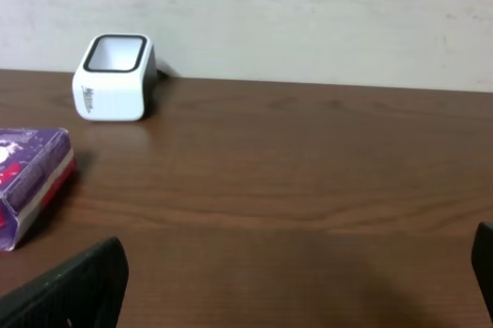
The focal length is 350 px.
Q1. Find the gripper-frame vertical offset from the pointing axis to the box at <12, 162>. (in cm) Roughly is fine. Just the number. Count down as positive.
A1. 7

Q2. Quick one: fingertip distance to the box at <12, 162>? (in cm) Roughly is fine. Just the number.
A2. 31

